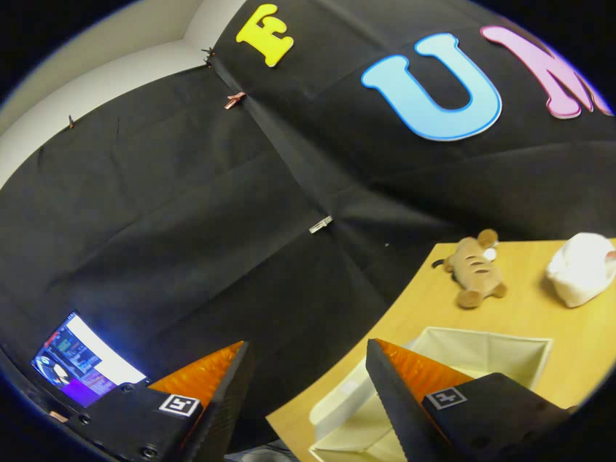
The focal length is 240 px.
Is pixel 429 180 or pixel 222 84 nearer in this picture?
pixel 429 180

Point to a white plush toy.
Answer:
(581, 267)

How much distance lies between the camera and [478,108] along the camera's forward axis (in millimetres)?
393

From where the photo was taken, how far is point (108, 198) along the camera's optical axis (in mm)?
650

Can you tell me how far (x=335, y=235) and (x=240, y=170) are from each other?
486 mm

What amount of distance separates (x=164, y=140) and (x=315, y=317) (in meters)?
1.02

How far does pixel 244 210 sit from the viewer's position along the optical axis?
86.5 centimetres

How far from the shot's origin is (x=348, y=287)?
955 mm

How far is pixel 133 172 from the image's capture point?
70.7 cm

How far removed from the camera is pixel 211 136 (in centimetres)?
86.1

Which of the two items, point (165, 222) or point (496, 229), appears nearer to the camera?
point (496, 229)

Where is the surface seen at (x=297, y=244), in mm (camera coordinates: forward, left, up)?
(920, 39, -59)

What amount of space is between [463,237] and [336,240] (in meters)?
0.51

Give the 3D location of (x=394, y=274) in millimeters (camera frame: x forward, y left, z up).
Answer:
(945, -366, -205)

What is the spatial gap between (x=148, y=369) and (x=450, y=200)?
1.26m

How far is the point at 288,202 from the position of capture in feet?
3.10

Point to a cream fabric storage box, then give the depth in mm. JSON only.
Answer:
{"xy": [477, 351], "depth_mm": 249}

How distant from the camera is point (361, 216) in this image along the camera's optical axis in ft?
3.06

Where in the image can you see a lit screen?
(80,361)

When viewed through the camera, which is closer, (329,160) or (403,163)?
(403,163)

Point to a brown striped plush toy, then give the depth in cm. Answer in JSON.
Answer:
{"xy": [475, 269], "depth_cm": 44.7}

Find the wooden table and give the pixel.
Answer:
[528,311]
